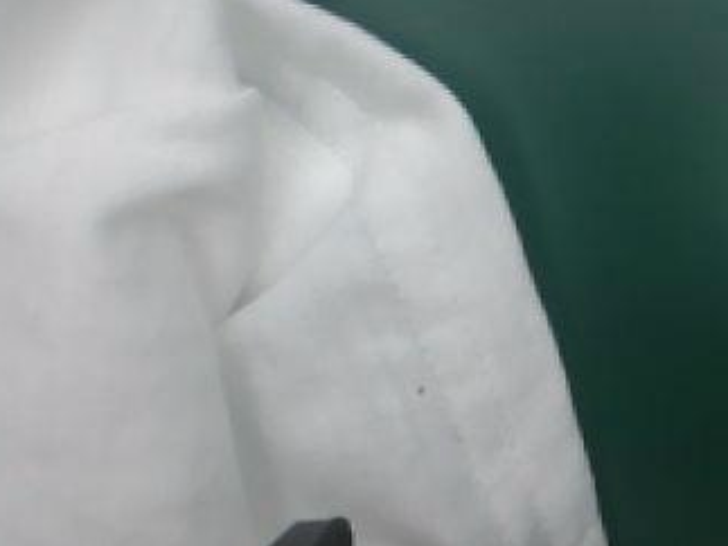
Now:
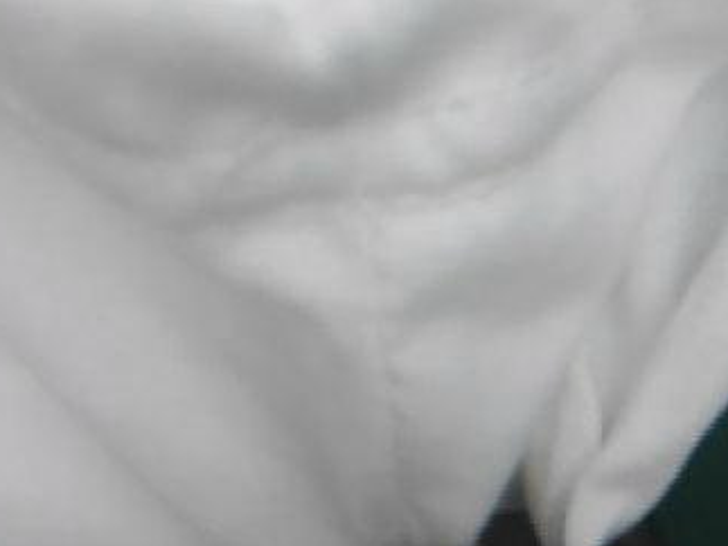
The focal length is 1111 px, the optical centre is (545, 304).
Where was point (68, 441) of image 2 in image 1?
out of view
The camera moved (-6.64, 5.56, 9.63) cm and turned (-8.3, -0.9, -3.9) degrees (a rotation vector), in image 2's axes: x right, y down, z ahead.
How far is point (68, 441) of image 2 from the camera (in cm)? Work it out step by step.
Match in image 1: out of view, so can't triangulate
Depth by eye ~ 11.8 cm
